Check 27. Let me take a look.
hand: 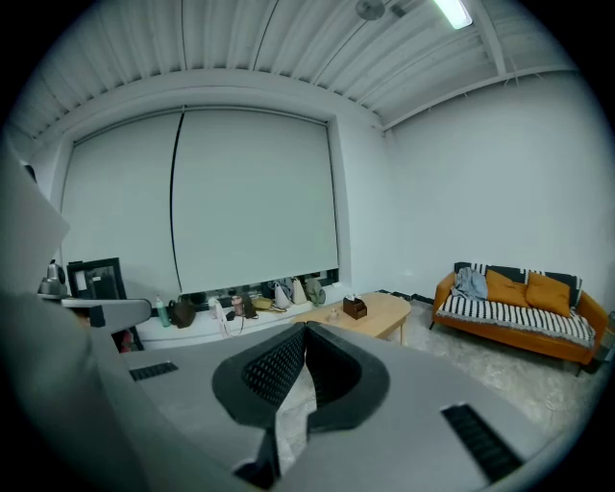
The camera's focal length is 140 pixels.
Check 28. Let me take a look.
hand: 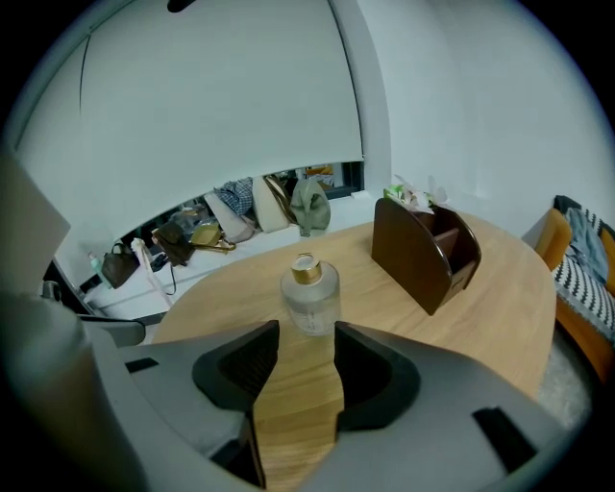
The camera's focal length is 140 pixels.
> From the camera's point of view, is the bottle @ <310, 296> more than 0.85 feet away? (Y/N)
N
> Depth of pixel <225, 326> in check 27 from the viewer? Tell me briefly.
3.5 feet from the camera.
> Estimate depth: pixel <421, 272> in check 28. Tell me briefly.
About 0.5 feet.
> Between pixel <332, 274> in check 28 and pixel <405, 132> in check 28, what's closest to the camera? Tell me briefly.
pixel <332, 274> in check 28
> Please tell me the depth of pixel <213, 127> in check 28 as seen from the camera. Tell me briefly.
Close to 1.7 feet.
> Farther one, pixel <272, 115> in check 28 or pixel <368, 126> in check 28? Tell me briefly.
Pixel <368, 126> in check 28.
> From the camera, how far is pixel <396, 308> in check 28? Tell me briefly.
Looks like 0.6 feet.
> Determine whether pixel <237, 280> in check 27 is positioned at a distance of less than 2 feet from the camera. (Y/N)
N
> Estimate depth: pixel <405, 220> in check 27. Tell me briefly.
Its depth is about 6.4 feet.
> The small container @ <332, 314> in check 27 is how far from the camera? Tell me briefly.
Depth: 3.0 feet.
